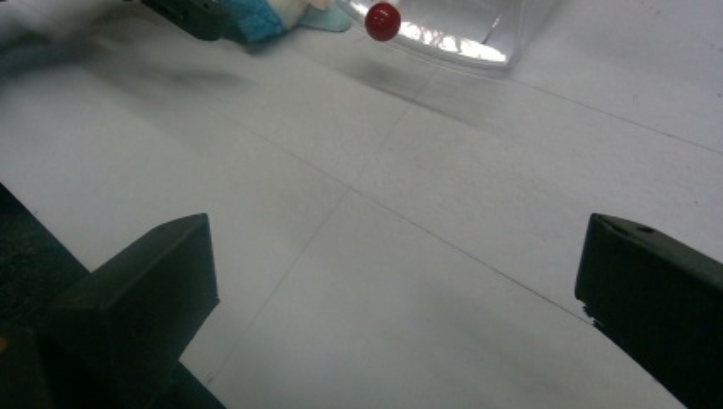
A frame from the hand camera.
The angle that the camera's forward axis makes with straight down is 25 deg.
